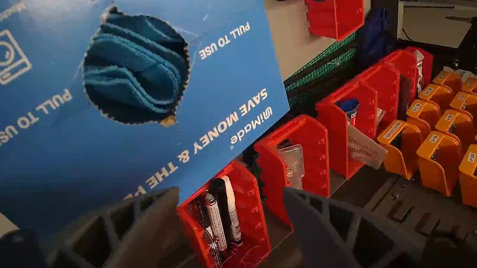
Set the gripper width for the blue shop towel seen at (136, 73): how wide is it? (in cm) Roughly 5.3 cm.
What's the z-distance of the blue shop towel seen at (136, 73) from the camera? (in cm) Roughly 14.0 cm.
